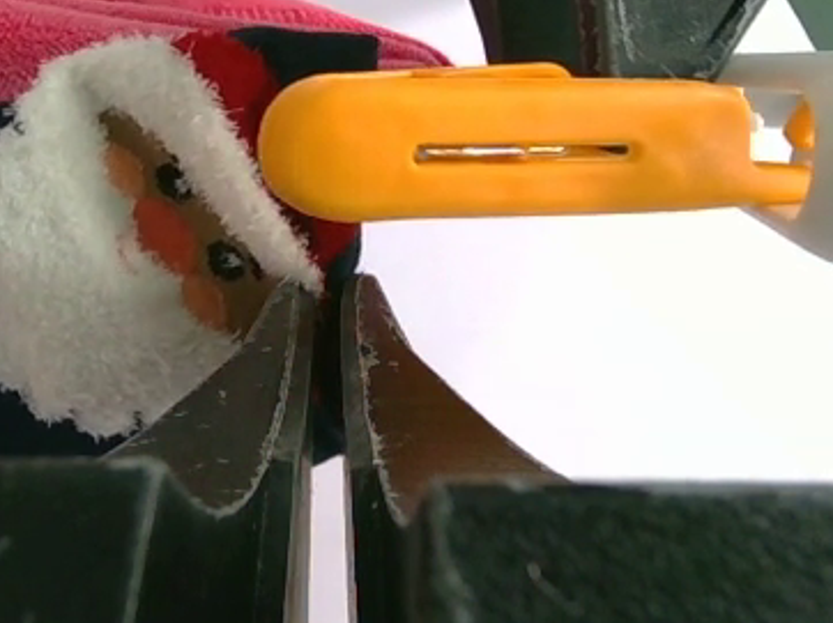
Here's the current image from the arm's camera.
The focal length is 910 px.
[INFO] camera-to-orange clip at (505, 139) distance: 9.4cm.
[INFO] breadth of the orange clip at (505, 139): 1.7cm.
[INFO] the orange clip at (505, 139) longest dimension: 5.6cm.
